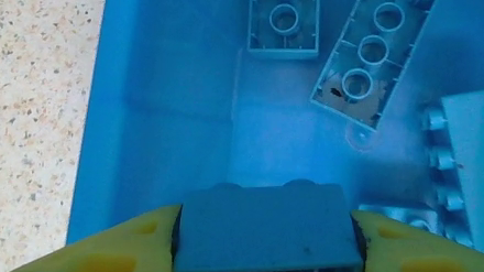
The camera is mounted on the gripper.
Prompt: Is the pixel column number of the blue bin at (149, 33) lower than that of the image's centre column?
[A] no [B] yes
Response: [B] yes

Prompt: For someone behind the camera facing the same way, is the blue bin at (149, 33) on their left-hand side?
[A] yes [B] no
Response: [A] yes

